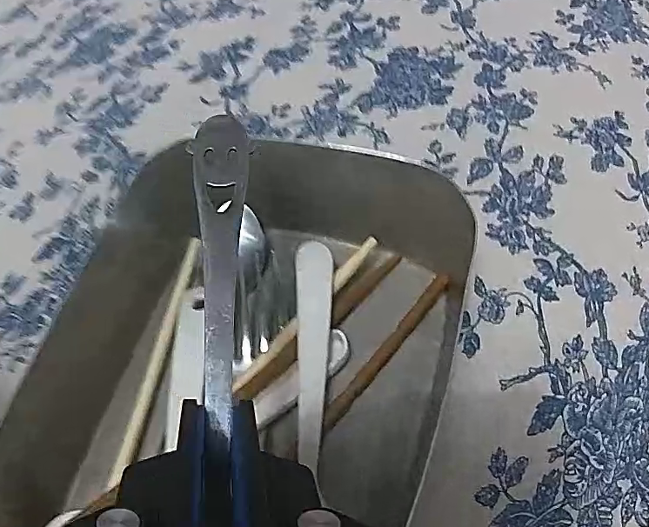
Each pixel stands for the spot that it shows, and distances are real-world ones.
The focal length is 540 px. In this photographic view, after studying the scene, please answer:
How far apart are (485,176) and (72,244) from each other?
202mm

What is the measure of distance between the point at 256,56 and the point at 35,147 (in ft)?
0.490

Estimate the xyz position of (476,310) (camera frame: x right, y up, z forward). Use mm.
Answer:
(61, -18, 209)

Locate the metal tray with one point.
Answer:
[427,257]

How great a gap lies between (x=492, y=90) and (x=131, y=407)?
0.809ft

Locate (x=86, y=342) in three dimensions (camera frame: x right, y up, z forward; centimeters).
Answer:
(-8.3, -2.8, 17.3)

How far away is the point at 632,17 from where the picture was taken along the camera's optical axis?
0.329 metres

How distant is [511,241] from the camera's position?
0.226m

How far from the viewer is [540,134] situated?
26.1cm

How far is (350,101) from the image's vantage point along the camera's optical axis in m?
0.283

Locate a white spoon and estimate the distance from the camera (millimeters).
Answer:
(312,327), 190 millimeters

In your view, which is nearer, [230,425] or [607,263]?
[230,425]

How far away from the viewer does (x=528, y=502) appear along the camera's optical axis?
16.5 centimetres

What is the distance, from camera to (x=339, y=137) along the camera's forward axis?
26.8 centimetres

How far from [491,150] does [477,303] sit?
3.44 inches

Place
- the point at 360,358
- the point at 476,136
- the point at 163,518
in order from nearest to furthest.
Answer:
1. the point at 163,518
2. the point at 360,358
3. the point at 476,136

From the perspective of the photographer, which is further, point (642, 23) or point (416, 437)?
point (642, 23)

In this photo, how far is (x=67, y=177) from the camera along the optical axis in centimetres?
27.0

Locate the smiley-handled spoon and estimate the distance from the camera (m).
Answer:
[219, 257], 0.142 m

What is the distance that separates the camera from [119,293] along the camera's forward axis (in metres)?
0.189
